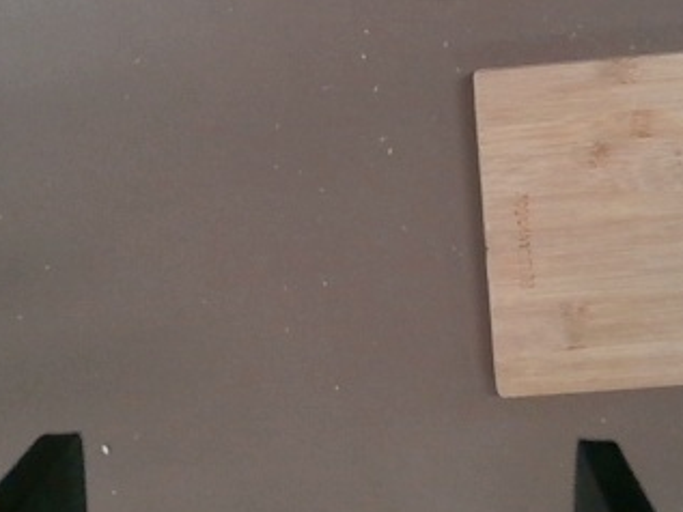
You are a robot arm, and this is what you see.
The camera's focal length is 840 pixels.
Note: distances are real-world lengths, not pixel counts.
[request] How far do you reckon point <26, 364> is from point <393, 390>?
[reply] 27.9 cm.
[request] How far do you reckon point <203, 33> is from point <100, 485>?
[reply] 36.3 cm.
[request] How far do you reckon point <261, 224> is from point <539, 452>?
[reply] 27.0 cm.
[request] For this image, determine the depth of point <100, 485>.
[reply] 68.7 cm.
[request] I want to know how far point <261, 224> is from the camera.
[reply] 60.7 cm.
[request] From the camera, how far is point <26, 364>?
[reply] 66.1 cm.
[request] How much distance separates the camera from point <539, 452>?
[reply] 64.0 cm.
[request] Camera distance of point <393, 390>?
[reply] 63.7 cm.
